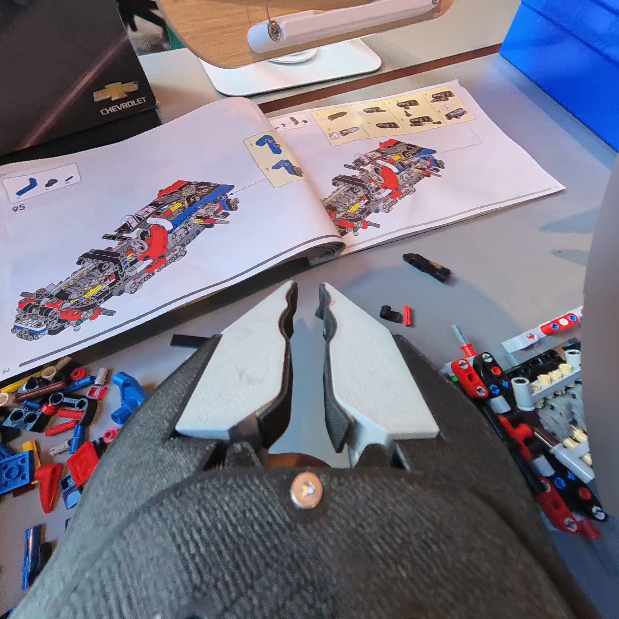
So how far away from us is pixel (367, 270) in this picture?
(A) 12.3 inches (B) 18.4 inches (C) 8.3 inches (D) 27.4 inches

C

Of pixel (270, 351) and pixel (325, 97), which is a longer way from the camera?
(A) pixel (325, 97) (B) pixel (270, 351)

A

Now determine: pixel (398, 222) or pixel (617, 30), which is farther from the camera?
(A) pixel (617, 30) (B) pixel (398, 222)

A

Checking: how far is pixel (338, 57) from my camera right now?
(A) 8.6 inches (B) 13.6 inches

B

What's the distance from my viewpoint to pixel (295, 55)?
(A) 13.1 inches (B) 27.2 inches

A

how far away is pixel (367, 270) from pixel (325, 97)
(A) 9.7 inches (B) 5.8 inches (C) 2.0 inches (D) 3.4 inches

A

